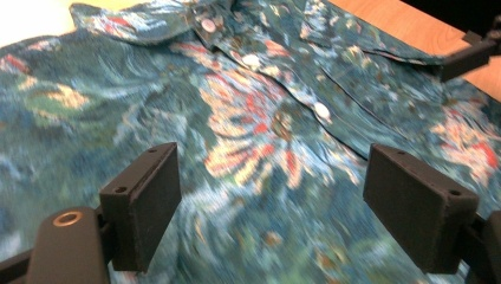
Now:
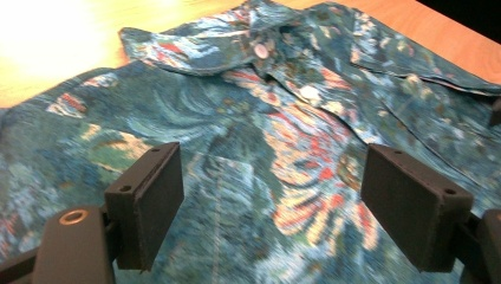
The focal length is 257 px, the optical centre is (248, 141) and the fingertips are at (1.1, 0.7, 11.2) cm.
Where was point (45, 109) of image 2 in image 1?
out of view
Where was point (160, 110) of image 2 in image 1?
[105, 74]
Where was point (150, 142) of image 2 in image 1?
[87, 94]
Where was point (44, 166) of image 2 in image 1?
out of view
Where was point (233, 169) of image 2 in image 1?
[167, 120]
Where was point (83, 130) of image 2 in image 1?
[20, 82]
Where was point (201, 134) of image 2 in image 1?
[138, 90]
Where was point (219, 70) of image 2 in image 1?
[163, 40]
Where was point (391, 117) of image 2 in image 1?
[329, 81]
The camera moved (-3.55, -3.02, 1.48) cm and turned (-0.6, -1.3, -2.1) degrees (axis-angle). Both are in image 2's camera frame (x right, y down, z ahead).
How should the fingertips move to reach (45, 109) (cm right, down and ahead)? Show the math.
Match in image 1: out of view, so can't triangulate
Estimated depth ≈ 12.1 cm
Right of the camera = (x - centre x) · depth / focal length = (45 - 248) · 12.1 / 257 = -9.6 cm
Down from the camera = (y - centre y) · depth / focal length = (109 - 141) · 12.1 / 257 = -1.5 cm
From the fingertips = (right, down, depth) - fingertips = (-9.6, -1.5, 12.1) - (1.1, 0.7, 11.2) = (-10.7, -2.2, 0.9) cm
Between the fingers? no
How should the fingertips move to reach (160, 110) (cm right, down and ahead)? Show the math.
Match in image 1: (105, 74)
Lens distortion: small
With the camera's turn undone = (105, 74) rotated by (0.6, 1.3, 2.1) degrees = (115, 67)
Parallax in x = 115 - 160 = -45 px
Pixels from centre = 115 - 248 = -133 px
Depth = (focal length · move right - pixels from centre · move ahead) / parallax = (257 · (-3.55) - (-133) · 1.48) / (-45) = (-912.35 - (-196.84)) / (-45) = -715.51 / (-45) = 15.9 cm
Right of the camera = (x - centre x) · depth / focal length = (160 - 248) · 15.9 / 257 = -5.4 cm
Down from the camera = (y - centre y) · depth / focal length = (110 - 141) · 15.9 / 257 = -1.9 cm
From the fingertips = (right, down, depth) - fingertips = (-5.4, -1.9, 15.9) - (1.1, 0.7, 11.2) = (-6.5, -2.6, 4.7) cm
Between the fingers? no
